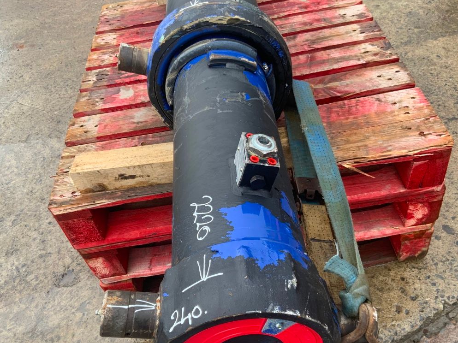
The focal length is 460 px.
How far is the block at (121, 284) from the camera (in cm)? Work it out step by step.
Edge pixels: (99, 285), (142, 283)
Real span ≈ 13.6 cm
Span in pixels = √((142 − 99)² + (285 − 283)²) = 43 px
Depth = focal length × real span ÷ span in pixels = 460 × 13.6 ÷ 43 = 145.5 cm
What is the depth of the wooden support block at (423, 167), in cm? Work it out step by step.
Edge pixels: (395, 168), (450, 154)
Real span ≈ 14.7 cm
Span in pixels = √((450 − 395)² + (168 − 154)²) = 57 px
Depth = focal length × real span ÷ span in pixels = 460 × 14.7 ÷ 57 = 118.6 cm
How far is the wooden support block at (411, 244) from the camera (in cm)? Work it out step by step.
Edge pixels: (389, 239), (433, 229)
Real span ≈ 14.1 cm
Span in pixels = √((433 − 389)² + (239 − 229)²) = 45 px
Depth = focal length × real span ÷ span in pixels = 460 × 14.1 ÷ 45 = 144.1 cm
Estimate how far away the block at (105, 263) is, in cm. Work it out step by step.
Edge pixels: (83, 258), (129, 250)
Real span ≈ 13.6 cm
Span in pixels = √((129 − 83)² + (258 − 250)²) = 47 px
Depth = focal length × real span ÷ span in pixels = 460 × 13.6 ÷ 47 = 133.1 cm
